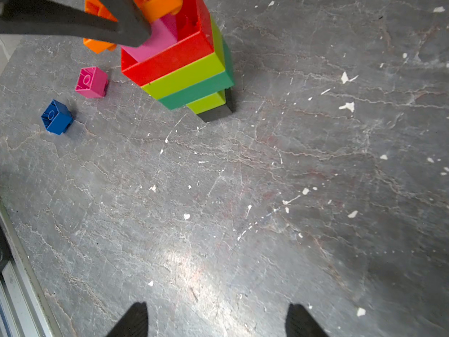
Query: The pink brick located at [164, 28] right or left of gripper?
A: right
B: left
Result: B
Query: Does pushing the gripper 60 centimetres ahead make its fingertips overshoot the blue lego brick located at [58, 118]?
A: Yes
B: No
Result: A
Query: Which side of the frame should the blue lego brick located at [58, 118] be slid toward to align with the gripper?
A: right
B: left
Result: A
Query: Toward the blue lego brick located at [58, 118]: does the pink brick located at [164, 28] go closer to the camera or farther from the camera?
A: farther
B: closer
Result: A
Query: To narrow the gap to the pink brick located at [164, 28], which vertical direction should the gripper move in the picture?
A: down
B: up
Result: B
